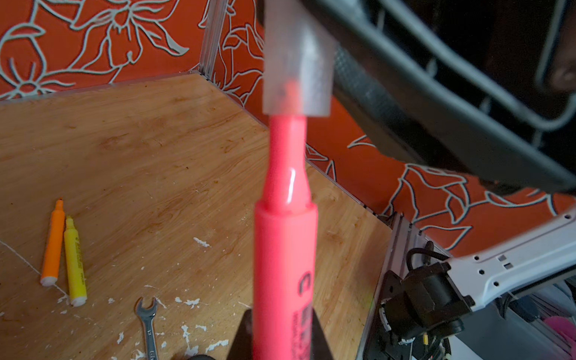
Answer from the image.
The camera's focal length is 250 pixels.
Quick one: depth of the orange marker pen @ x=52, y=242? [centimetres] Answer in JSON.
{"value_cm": 30.4}
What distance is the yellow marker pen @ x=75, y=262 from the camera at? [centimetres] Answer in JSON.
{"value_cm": 30.1}
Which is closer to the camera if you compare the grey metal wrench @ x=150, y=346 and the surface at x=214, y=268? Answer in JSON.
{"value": "grey metal wrench @ x=150, y=346"}
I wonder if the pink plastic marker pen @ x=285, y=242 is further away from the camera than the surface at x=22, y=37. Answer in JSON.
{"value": false}
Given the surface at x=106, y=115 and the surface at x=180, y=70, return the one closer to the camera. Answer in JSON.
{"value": "surface at x=106, y=115"}
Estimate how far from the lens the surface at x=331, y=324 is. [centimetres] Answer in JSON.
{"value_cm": 41.4}
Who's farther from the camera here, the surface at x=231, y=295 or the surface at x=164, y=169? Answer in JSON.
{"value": "surface at x=164, y=169"}
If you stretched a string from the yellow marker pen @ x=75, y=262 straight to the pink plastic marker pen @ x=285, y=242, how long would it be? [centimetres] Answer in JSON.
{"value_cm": 37.5}
